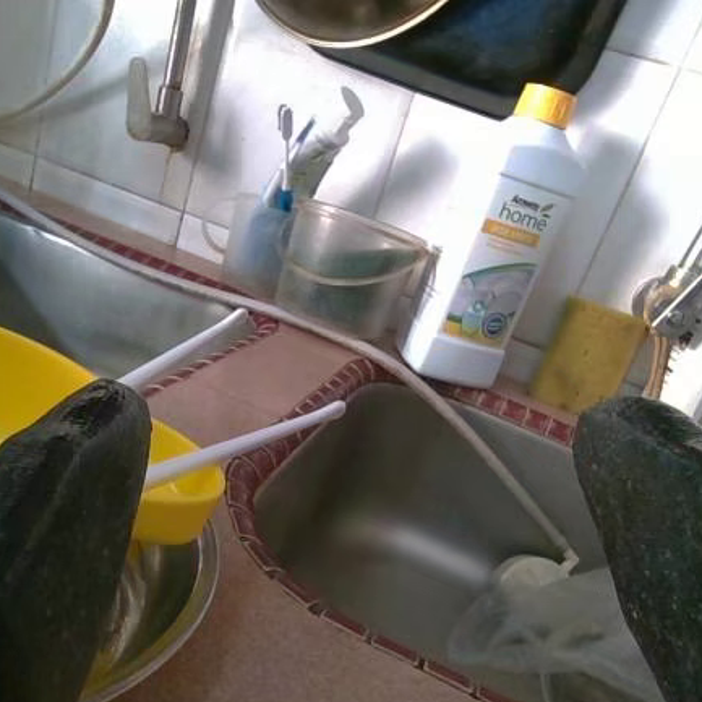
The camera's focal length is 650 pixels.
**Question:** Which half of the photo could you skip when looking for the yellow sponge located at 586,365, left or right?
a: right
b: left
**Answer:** b

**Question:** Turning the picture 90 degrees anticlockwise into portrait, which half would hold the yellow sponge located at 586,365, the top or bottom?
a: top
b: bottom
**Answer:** a

